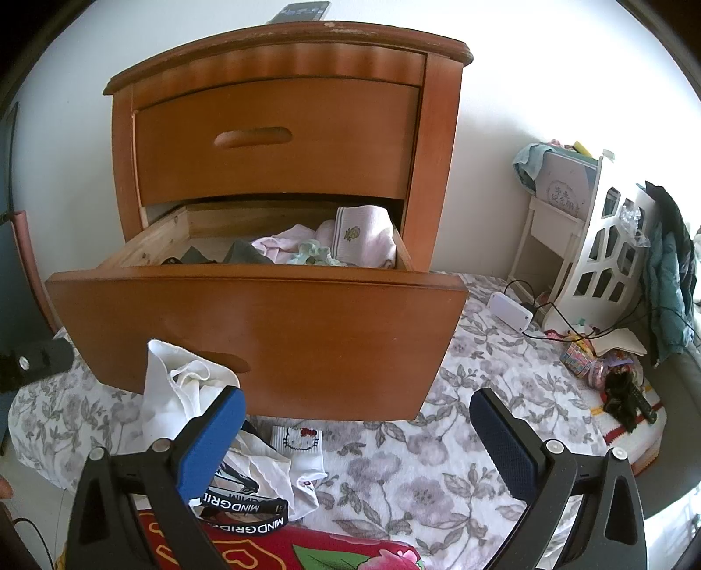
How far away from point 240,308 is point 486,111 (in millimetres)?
762

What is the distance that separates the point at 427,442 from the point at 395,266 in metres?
0.25

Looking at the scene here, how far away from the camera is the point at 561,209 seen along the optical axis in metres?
0.53

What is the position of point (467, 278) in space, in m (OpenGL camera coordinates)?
(0.333, 0.091, -0.747)

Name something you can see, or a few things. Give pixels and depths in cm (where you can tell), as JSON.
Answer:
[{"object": "power strip", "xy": [510, 311], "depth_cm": 56.4}, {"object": "grey cloth", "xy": [246, 254], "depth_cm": 28.9}, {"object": "grey floral bedsheet", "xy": [460, 438], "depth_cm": 34.3}, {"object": "black lanyard", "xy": [246, 511]}, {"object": "Hello Kitty sock", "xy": [300, 438], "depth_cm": 31.7}, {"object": "hanging teal jacket", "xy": [670, 280]}]

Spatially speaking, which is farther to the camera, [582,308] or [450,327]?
[582,308]

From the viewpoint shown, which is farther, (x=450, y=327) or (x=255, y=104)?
(x=255, y=104)

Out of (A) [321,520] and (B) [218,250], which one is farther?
(B) [218,250]

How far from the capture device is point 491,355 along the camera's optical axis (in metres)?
0.49

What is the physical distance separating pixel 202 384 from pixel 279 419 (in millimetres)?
205

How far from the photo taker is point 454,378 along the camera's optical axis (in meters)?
0.44

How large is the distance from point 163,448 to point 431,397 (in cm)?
40.2

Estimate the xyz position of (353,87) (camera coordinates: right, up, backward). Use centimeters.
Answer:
(-0.2, 25.0, -22.8)

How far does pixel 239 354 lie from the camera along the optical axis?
181mm

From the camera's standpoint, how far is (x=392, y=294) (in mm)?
156

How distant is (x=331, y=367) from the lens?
190mm

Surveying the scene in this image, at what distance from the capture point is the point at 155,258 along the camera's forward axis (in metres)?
0.33

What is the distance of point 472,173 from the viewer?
0.62 meters
